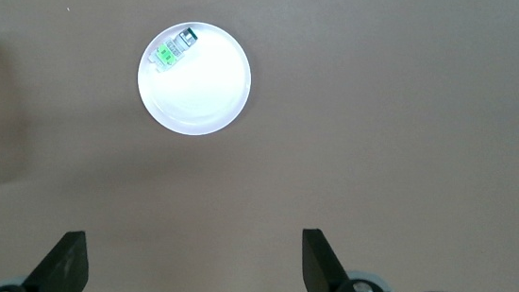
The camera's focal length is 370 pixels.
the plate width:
7 inches.
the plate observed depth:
24 inches.
